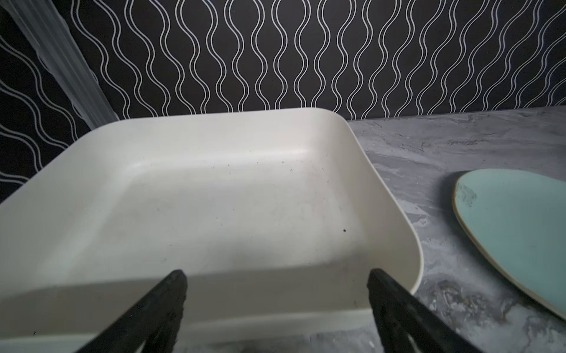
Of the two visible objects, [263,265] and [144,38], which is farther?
[144,38]

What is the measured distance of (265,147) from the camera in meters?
0.33

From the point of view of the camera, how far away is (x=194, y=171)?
313mm

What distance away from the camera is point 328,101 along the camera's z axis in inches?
17.51

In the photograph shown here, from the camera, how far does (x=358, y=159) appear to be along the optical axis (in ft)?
0.76

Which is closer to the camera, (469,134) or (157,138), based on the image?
(157,138)

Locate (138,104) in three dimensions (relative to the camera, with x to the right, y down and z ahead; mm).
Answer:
(-302, -126, 427)

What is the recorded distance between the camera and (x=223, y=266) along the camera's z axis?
209 millimetres

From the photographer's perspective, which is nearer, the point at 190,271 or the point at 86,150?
the point at 190,271

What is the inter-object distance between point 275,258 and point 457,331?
0.531 feet

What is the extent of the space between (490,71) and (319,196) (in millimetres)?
476

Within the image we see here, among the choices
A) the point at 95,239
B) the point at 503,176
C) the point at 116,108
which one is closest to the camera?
the point at 95,239

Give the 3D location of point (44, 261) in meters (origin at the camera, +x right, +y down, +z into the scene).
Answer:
(-0.240, 0.091, 0.202)

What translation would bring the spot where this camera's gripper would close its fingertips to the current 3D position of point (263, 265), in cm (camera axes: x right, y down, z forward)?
(-1.6, 4.6, 11.4)

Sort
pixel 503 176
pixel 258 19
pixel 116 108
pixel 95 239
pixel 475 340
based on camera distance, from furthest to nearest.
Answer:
1. pixel 116 108
2. pixel 258 19
3. pixel 503 176
4. pixel 95 239
5. pixel 475 340

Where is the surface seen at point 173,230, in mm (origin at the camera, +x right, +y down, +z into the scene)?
(-128, 72, 240)

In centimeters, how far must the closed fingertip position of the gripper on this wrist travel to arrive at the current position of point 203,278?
14.3

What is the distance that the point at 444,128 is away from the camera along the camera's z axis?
1.250ft

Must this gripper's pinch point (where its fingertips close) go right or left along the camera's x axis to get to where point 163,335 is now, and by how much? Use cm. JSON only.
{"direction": "left", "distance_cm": 4.5}

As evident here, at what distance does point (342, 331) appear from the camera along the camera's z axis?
0.16 meters

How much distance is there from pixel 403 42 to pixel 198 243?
0.48m

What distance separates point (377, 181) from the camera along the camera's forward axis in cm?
19.1

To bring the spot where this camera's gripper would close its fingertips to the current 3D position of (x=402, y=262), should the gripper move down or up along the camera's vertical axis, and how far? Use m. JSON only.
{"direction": "down", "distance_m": 0.020}

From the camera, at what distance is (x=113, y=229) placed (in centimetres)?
24.1

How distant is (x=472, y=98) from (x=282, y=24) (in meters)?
0.45

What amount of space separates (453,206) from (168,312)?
0.994 feet

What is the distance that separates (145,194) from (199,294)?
0.16 meters
